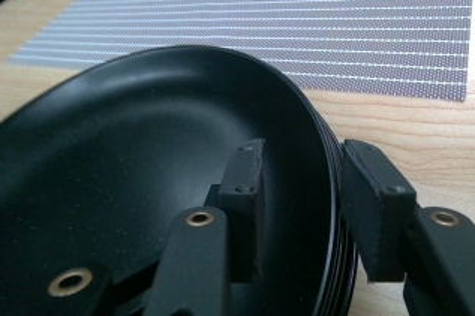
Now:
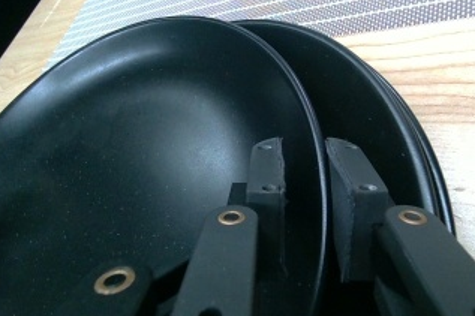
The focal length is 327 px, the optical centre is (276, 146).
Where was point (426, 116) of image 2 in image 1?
hidden
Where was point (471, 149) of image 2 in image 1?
hidden
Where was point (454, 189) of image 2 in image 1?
hidden
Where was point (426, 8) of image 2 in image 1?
[366, 81]
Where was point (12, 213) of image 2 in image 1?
moved
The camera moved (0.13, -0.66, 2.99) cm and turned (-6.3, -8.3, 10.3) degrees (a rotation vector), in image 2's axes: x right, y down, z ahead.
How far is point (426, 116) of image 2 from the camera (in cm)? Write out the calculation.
Same point in image 1: hidden, so can't triangulate
Depth by eye ≈ 13.7 cm
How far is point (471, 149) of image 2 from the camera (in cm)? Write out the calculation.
Same point in image 1: hidden, so can't triangulate
Depth by eye ≈ 12.3 cm
